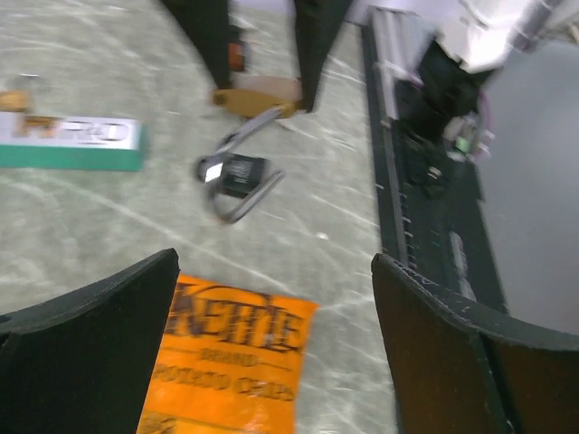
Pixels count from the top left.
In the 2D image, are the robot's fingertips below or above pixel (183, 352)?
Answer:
above
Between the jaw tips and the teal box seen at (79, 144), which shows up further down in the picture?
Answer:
the jaw tips
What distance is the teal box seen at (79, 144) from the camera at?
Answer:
39.2 centimeters
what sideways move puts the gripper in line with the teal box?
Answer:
left 23.1 centimeters
